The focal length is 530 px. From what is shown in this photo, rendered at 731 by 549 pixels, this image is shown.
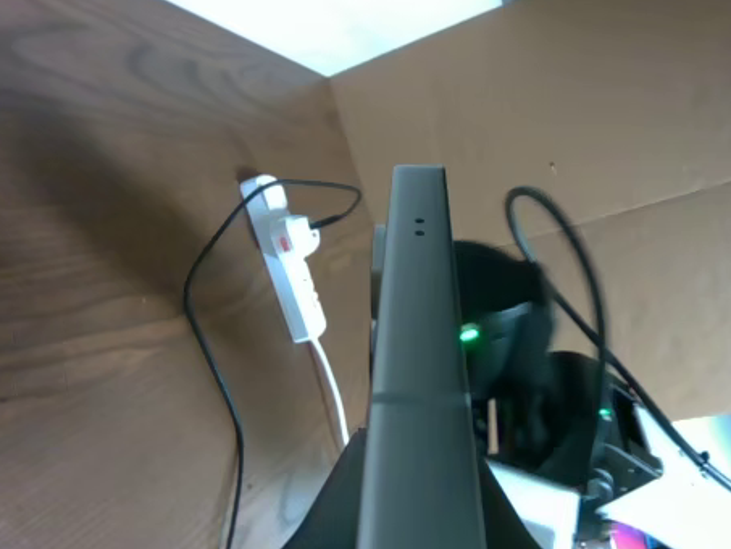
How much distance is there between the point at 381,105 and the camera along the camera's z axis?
3.239ft

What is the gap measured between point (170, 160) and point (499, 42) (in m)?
0.612

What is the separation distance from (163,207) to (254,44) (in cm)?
39.8

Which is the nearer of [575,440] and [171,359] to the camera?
[575,440]

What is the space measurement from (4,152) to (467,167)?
70.7cm

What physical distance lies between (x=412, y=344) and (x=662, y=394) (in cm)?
98.2

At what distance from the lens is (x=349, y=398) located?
2.476 feet

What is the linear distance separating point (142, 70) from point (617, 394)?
524 mm

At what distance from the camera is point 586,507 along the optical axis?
0.874 feet

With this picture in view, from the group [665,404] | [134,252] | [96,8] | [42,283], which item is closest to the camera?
[42,283]

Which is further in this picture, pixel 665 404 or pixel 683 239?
pixel 665 404

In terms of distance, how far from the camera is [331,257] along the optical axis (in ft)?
2.747

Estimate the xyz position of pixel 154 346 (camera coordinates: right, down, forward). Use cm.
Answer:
(-17.4, 6.0, 46.1)

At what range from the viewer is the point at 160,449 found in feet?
1.431

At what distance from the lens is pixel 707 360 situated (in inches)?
33.46

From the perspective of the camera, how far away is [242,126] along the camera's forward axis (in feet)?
2.299

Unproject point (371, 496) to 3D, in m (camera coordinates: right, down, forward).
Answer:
(0.001, 0.028, 0.066)

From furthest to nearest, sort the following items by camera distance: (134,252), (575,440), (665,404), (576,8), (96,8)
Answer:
(665,404)
(576,8)
(96,8)
(134,252)
(575,440)

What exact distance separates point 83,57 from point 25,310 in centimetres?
24.0

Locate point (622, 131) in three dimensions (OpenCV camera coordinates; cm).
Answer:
(42.9, -24.0, 83.1)

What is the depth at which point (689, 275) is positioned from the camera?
0.834 m

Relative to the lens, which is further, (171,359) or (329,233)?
(329,233)

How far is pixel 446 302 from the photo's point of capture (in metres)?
0.093
